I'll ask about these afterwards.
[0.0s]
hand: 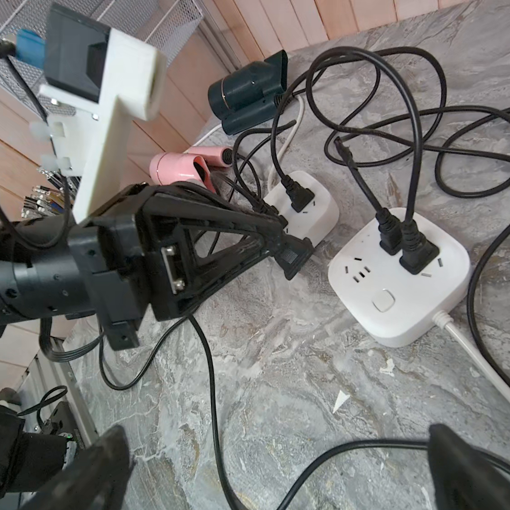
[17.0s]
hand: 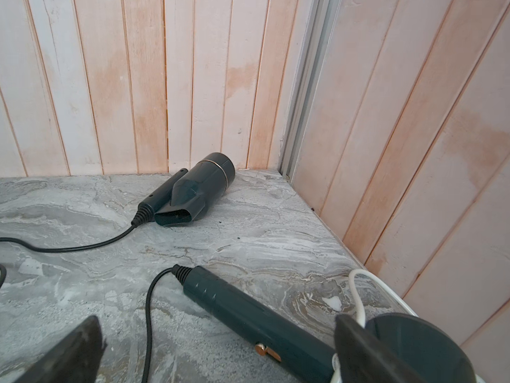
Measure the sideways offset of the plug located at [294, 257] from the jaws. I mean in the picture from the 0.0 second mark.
right by 0.7 cm
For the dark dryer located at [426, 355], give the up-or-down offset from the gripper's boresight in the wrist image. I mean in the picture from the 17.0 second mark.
down by 9.1 cm
